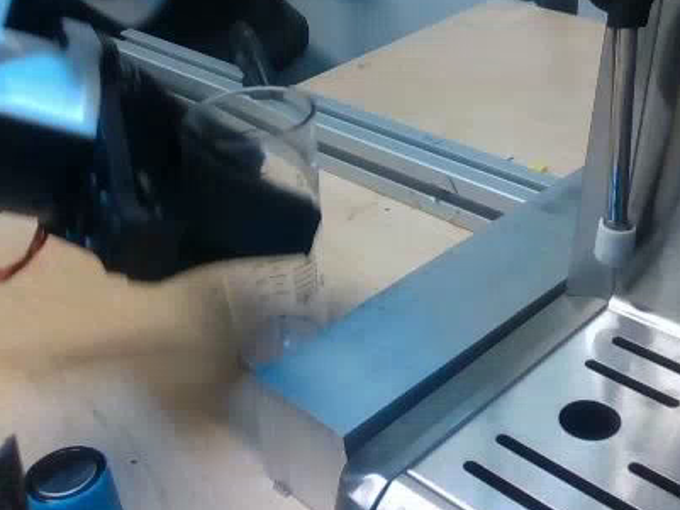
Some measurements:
How far does the camera sit from the steam wand at x=618, y=131? Answer: 33.2 centimetres
Find the depth of the spot at x=660, y=183. Answer: 33.8 centimetres
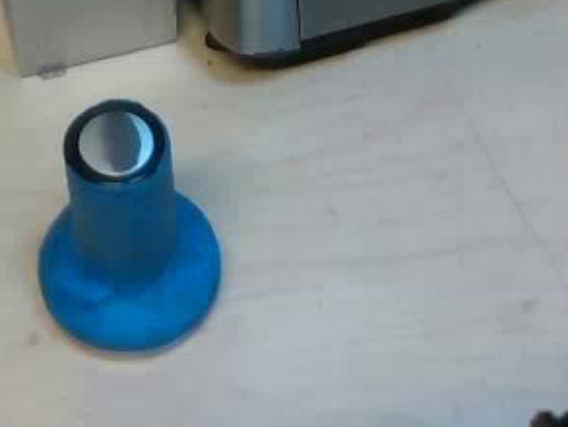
How far does the camera sit from the tamper at x=128, y=257? Answer: 29.2 centimetres
Find the depth of the spot at x=421, y=138. Answer: 36.1 centimetres
